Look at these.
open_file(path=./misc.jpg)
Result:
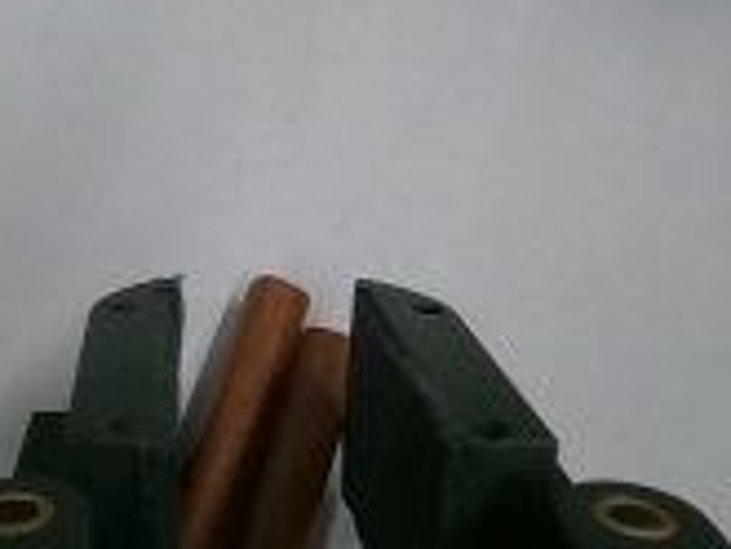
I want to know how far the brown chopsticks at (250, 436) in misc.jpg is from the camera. 3.7 inches.
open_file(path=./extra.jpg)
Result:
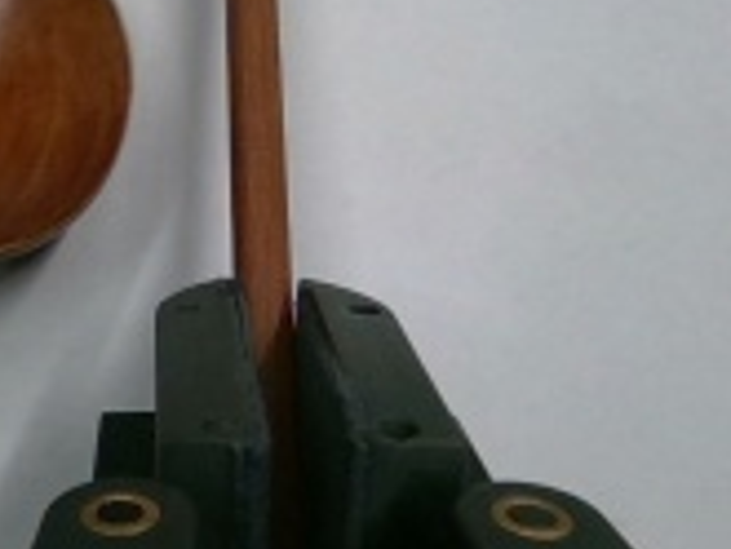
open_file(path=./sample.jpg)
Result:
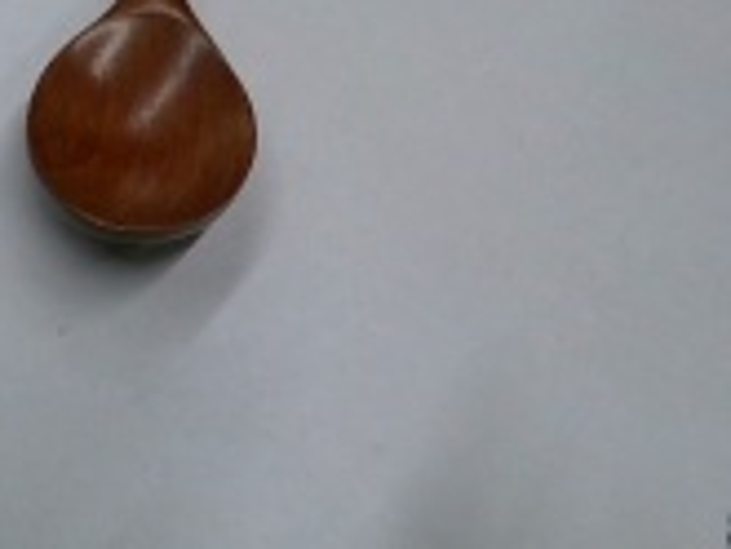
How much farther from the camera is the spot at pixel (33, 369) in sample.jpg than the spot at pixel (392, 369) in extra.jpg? 2.5 inches.
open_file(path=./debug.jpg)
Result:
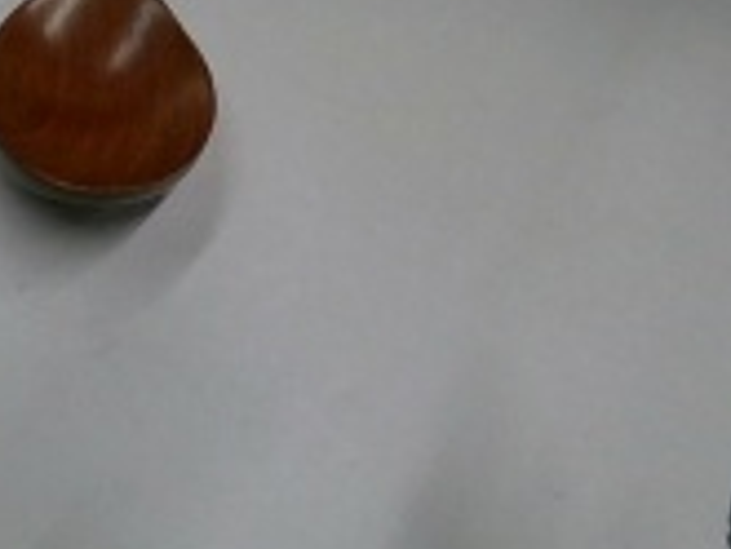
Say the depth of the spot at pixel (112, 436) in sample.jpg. 5.8 inches.
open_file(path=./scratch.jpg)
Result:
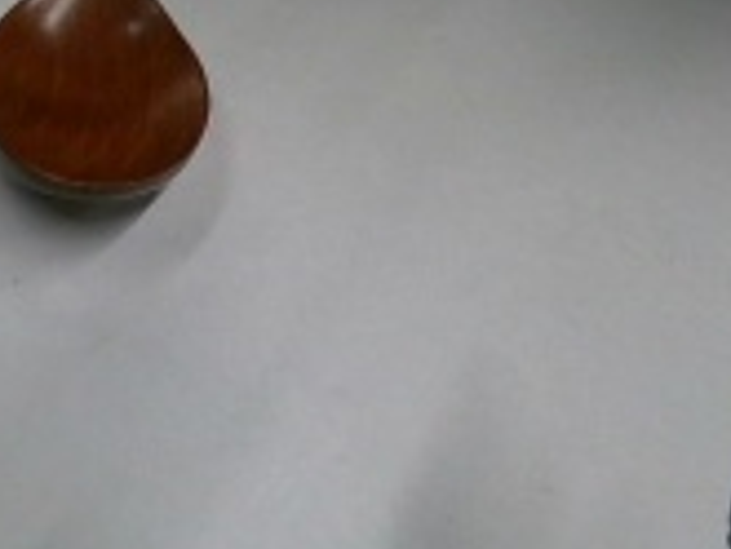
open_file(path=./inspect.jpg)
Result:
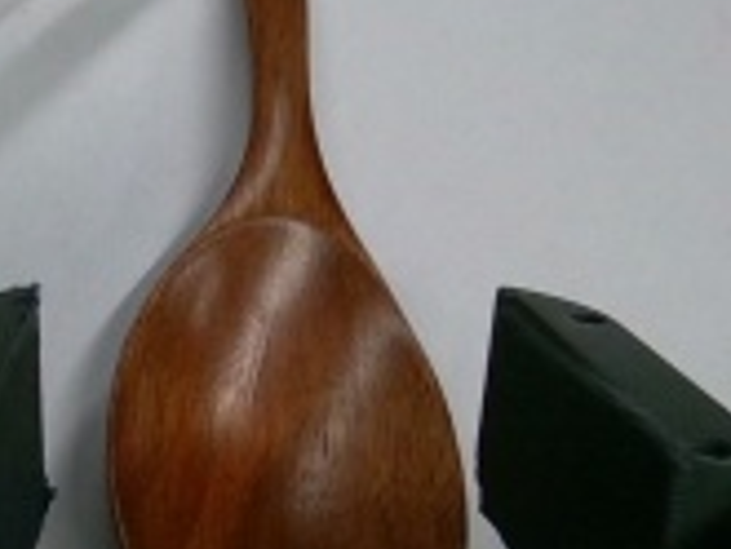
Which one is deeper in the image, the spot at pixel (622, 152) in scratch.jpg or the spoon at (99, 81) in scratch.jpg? The spot at pixel (622, 152) in scratch.jpg.
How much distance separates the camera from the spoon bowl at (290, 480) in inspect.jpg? 4.2 inches.
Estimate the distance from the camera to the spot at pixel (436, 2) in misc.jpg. 6.1 inches.
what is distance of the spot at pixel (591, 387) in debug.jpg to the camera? 6.7 inches.
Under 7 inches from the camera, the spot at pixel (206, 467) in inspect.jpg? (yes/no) Yes.
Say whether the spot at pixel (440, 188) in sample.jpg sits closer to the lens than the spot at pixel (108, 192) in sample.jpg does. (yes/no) No.
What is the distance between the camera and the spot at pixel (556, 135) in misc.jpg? 5.9 inches.
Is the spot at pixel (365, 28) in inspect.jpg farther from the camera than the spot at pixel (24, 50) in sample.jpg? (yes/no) No.
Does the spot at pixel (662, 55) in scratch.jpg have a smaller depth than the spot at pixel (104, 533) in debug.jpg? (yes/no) No.
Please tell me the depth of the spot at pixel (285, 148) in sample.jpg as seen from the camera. 7.7 inches.
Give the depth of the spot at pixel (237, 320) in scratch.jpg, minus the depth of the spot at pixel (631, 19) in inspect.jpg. -1.2 inches.
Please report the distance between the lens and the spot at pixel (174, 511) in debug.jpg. 5.3 inches.
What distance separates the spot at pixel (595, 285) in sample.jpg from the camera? 7.5 inches.
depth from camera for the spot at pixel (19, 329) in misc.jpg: 4.5 inches.
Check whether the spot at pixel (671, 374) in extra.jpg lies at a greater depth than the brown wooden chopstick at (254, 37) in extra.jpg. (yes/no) Yes.
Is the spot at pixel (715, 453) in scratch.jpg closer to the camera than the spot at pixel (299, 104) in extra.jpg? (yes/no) No.
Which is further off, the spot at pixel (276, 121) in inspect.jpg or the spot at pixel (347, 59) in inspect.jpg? The spot at pixel (347, 59) in inspect.jpg.
